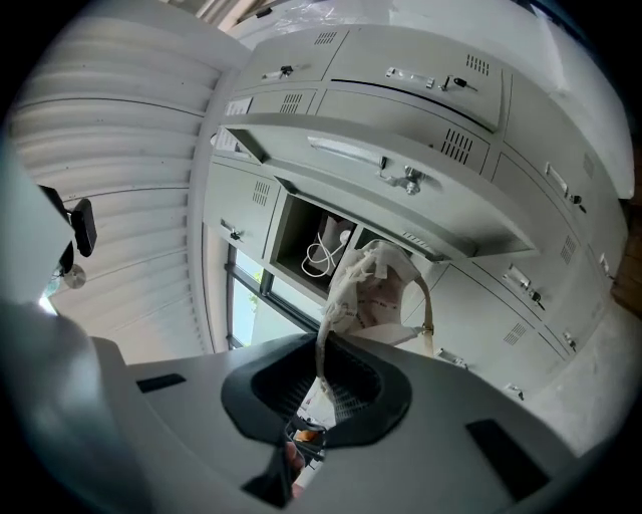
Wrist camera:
- I'm checking: the point at [349, 240] further than 1 m from the camera?
- no
- I'm checking: the point at [451, 319] further than 0.5 m from the camera?
- no
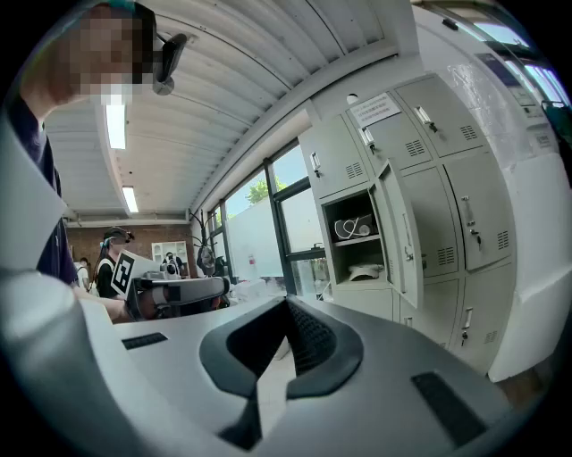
- I'm checking: the point at [399, 135] further than 0.2 m from the camera?
- yes
- I'm checking: the point at [257, 228] further than 3 m from the camera?
- no
